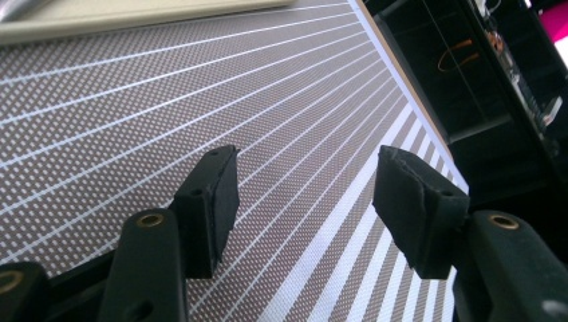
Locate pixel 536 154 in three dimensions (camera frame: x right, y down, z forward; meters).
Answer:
(0.887, -0.020, 1.013)

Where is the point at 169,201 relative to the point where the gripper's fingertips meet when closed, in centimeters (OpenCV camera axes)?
(-5.6, 1.0, 0.7)

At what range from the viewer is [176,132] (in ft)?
0.436

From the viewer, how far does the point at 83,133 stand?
0.351 feet

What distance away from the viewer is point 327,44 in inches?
10.45

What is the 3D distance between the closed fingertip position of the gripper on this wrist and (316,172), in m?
0.078

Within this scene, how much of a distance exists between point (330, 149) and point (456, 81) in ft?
5.080

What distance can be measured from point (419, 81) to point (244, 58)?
1589 millimetres

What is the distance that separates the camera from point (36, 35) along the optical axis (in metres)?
0.098

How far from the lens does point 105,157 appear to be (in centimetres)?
10.9

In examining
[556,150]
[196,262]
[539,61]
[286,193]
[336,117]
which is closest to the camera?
[196,262]

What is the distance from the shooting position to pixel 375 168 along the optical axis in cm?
24.4

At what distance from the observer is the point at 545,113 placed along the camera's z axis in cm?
134.7

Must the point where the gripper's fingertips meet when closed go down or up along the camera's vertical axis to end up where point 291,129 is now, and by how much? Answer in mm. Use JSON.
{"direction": "up", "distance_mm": 27}

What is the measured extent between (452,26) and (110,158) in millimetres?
1688

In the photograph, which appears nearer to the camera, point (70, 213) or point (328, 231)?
point (70, 213)

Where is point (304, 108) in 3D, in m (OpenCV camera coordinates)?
(0.015, -0.037, 0.206)

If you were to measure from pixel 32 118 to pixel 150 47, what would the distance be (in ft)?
0.202

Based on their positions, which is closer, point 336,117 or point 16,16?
point 16,16

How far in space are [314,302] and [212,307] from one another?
0.059 meters

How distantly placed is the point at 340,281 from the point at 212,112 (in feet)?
0.394

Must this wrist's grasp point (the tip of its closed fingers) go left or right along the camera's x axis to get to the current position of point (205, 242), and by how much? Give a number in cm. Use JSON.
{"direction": "left", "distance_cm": 2.8}

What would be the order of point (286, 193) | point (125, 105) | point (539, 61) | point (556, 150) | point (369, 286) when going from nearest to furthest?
point (125, 105)
point (286, 193)
point (369, 286)
point (556, 150)
point (539, 61)

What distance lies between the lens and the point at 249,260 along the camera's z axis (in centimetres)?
13.4

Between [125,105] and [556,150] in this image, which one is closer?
[125,105]

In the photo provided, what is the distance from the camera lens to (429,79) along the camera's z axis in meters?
1.516

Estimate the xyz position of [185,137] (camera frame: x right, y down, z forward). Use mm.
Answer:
(-45, -11, 135)
